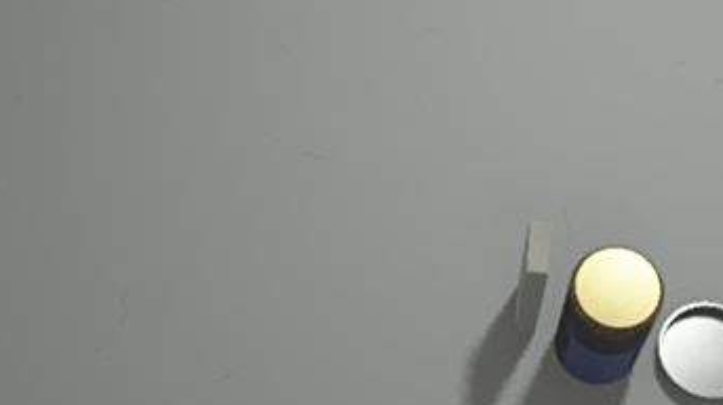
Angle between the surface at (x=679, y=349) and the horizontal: 0°
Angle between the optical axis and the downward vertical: 26°
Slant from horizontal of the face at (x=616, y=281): 0°
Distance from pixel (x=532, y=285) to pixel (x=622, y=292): 7 cm
